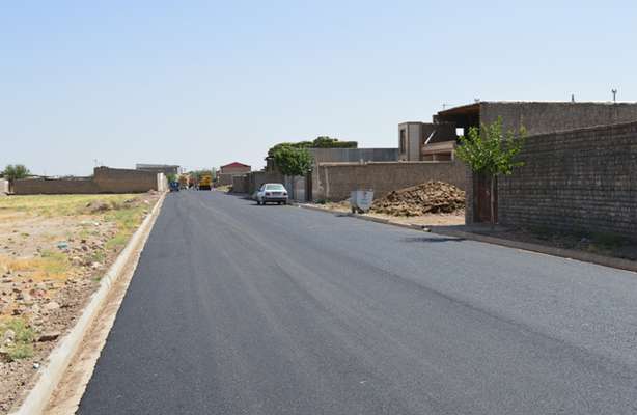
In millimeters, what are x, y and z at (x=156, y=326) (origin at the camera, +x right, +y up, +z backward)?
(-2035, -1489, -9094)

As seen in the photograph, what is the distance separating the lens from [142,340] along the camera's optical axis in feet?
27.3

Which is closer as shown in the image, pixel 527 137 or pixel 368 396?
pixel 368 396

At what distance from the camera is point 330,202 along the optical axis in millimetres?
49906

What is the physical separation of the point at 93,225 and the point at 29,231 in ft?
10.2

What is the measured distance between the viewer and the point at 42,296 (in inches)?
494

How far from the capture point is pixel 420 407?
219 inches

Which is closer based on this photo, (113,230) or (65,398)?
(65,398)

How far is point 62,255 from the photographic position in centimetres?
1933

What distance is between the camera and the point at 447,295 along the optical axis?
35.8ft

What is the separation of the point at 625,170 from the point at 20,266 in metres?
14.6

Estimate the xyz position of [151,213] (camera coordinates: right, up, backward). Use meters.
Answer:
(-9.69, -0.33, -42.22)

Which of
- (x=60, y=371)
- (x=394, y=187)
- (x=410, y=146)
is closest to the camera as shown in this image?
(x=60, y=371)

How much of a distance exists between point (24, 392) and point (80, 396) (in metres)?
0.47

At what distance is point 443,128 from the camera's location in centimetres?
6469

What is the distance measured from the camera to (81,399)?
6.18m

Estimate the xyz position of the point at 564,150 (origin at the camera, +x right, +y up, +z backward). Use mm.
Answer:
(6925, 1589, -20391)

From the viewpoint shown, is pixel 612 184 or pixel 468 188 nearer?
pixel 612 184

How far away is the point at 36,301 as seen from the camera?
11.8 meters

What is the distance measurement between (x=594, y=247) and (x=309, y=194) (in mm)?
40193

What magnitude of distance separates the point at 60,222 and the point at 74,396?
33004mm

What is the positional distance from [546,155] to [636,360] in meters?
15.5

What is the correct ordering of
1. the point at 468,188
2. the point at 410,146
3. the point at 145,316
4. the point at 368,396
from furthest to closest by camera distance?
1. the point at 410,146
2. the point at 468,188
3. the point at 145,316
4. the point at 368,396
